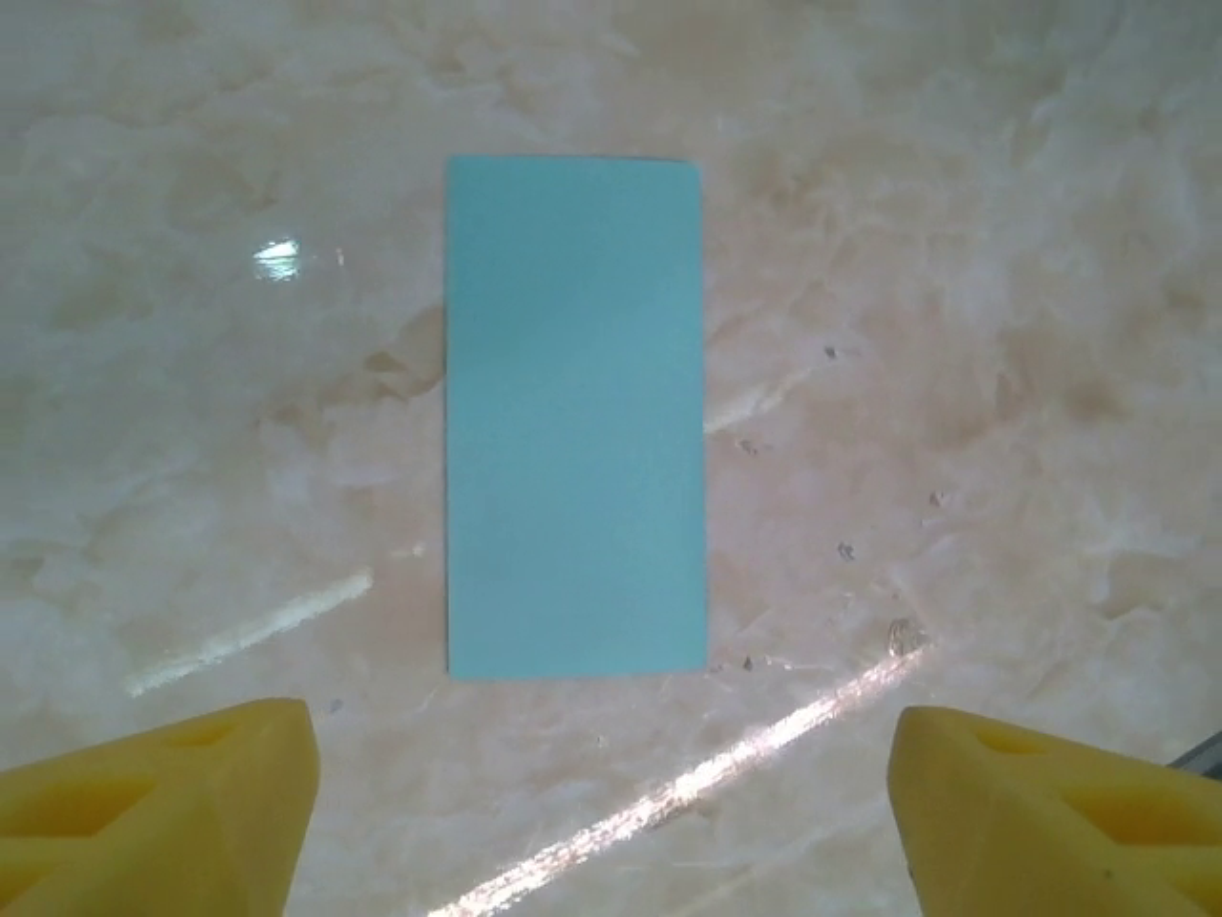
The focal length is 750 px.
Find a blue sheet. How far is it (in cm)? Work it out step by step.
Location: (575, 335)
Edge pixels: (571, 160), (577, 675)
Size in the image = √((577 − 571)² + (675 − 160)²) = 515 px
Actual size ≈ 19.4 cm
Distance = focal length × actual size / size in the image = 750 × 19.4 / 515 = 28.3 cm
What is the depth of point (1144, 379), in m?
0.33
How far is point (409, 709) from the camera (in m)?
0.26
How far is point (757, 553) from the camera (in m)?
0.29
